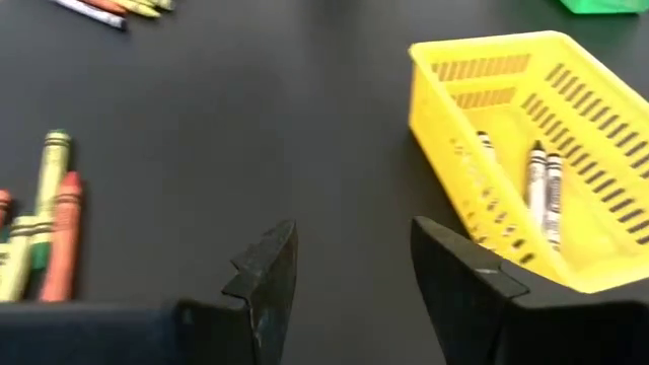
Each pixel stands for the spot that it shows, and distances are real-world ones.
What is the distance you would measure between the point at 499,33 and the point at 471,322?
1.108 ft

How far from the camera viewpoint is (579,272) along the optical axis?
17.9 centimetres

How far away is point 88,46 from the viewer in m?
0.27

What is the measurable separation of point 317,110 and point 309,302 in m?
0.14

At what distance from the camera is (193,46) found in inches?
10.90

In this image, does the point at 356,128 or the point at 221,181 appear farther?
the point at 356,128

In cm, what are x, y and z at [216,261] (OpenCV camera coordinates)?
(-5.6, 4.2, 17.2)

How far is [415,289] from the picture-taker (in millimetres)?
171

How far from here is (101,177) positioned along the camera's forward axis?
0.20 metres

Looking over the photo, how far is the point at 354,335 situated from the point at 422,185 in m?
0.10

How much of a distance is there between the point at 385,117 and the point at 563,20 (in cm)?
26.3

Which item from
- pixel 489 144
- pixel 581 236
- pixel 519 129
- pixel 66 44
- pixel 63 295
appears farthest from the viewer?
pixel 66 44

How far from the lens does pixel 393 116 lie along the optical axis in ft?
0.80

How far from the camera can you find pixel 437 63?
0.20 meters

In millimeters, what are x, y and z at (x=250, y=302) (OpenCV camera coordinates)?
(-13, 23, 61)

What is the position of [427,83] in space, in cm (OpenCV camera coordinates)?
(5.9, -5.5, 18.7)

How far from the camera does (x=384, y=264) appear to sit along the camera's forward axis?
177mm

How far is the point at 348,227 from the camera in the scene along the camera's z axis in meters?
0.19

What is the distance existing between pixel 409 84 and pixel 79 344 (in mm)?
268

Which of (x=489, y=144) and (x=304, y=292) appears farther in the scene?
(x=489, y=144)

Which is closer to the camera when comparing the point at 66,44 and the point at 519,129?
the point at 519,129

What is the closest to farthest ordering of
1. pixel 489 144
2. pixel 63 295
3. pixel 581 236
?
pixel 63 295
pixel 581 236
pixel 489 144

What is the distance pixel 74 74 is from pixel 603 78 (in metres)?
0.36
